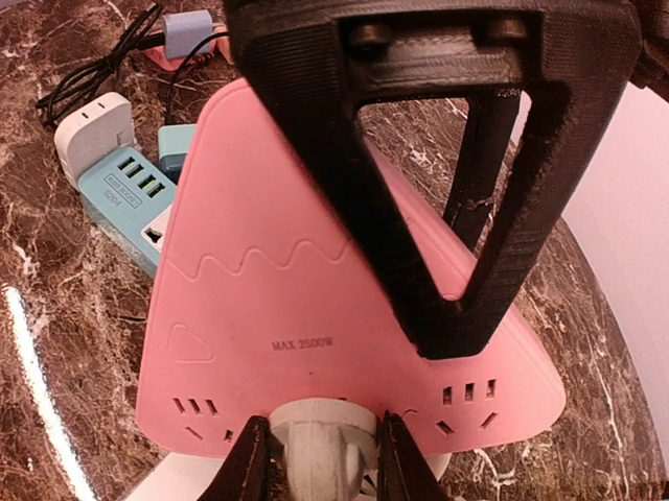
Operator: Suppose another picture is butted against this photo's left edge. Is the grey-white adapter nearer that shared border than the opposite edge?
Robot: yes
Operator: The teal power strip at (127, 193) would linger in the frame longest under a pan in which direction, left or right?
Robot: left
Operator: Would cropping away the left half of this picture keep the grey-white adapter in view?
Robot: no
Operator: The teal power strip would end up on which side, right or left, if the picture were turned through 180°?
Robot: right
